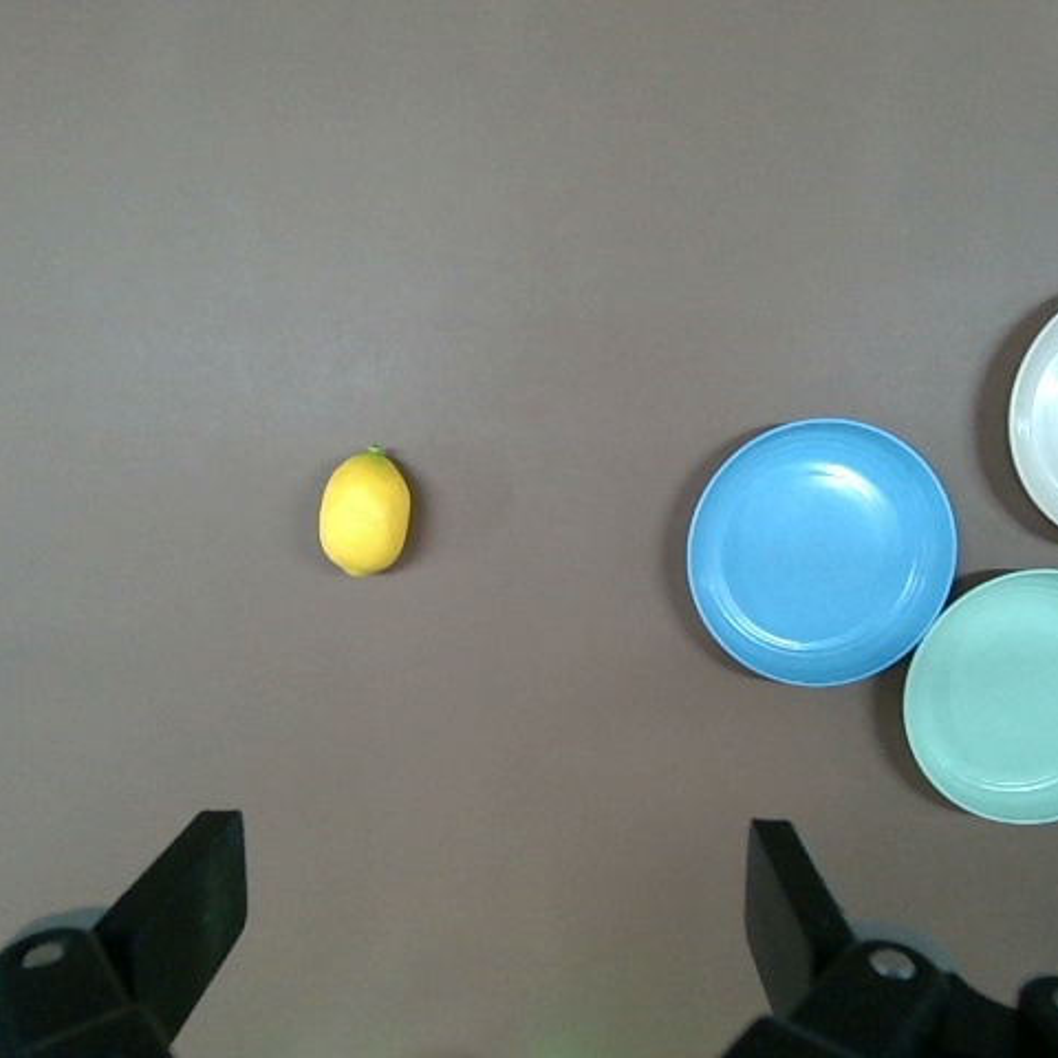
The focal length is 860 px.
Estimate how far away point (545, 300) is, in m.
0.629
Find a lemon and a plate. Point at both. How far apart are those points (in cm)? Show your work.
Lemon: pixel (364, 505), depth ≈ 58.6 cm
Plate: pixel (821, 545), depth ≈ 64.0 cm
Gap across the image ≈ 33.1 cm
Depth gap = 64.0 − 58.6 = 5.4 cm
Total distance = √(gap across the image² + depth gap²) = √(33.1² + 5.4²) = 33.5 cm
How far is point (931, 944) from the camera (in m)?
0.680
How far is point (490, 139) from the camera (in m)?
0.616
